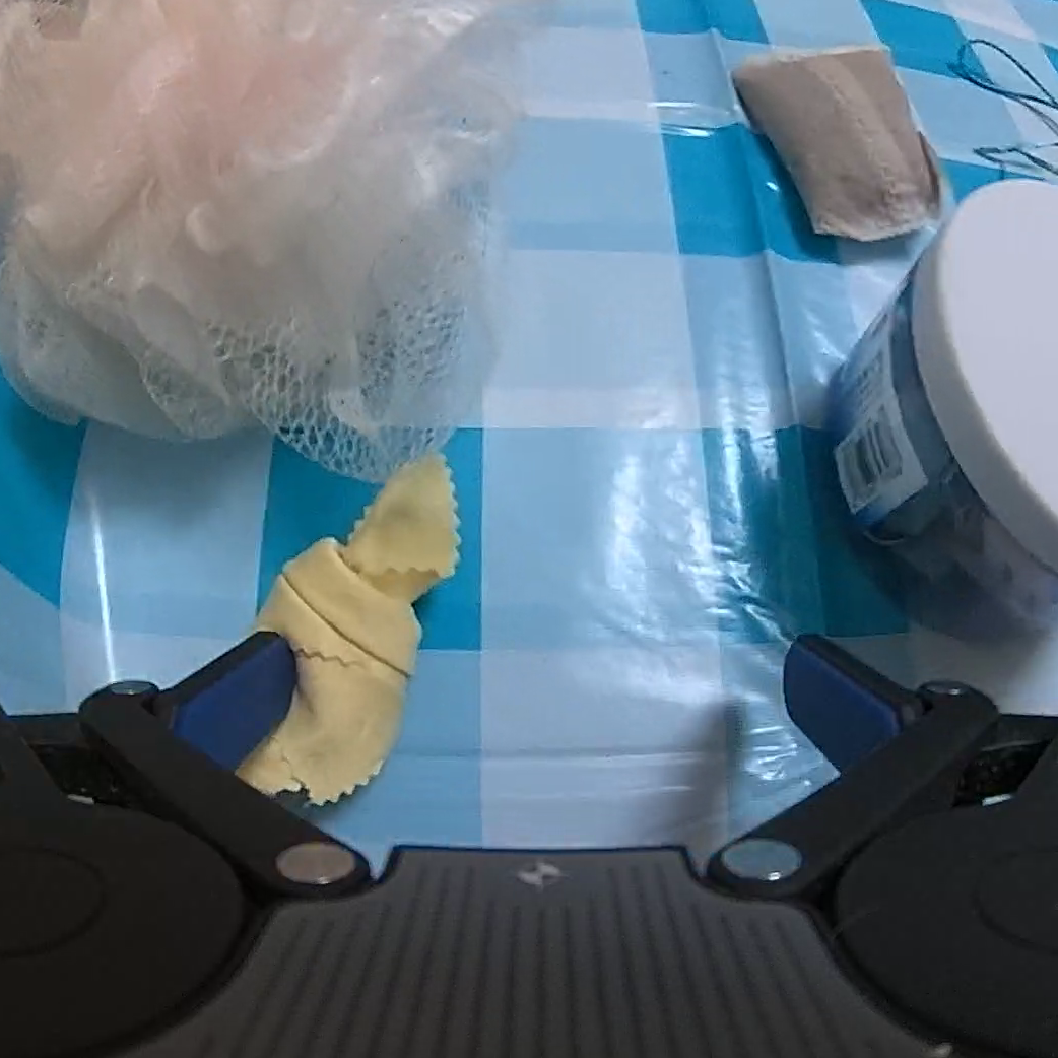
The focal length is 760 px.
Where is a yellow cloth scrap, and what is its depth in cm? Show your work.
Position in the image: (341, 601)
Opposite edges: (270, 594), (417, 645)
Apparent size = sqrt((417 - 270)^2 + (645 - 594)^2) = 156 px
True size ≈ 3.1 cm
Distance from the camera = focal length * true size / apparent size = 760 * 3.1 / 156 = 15.1 cm
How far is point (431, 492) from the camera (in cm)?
15.1
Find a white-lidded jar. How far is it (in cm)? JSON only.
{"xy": [1041, 413], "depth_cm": 11.9}
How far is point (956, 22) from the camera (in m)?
0.278
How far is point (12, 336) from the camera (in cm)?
13.0
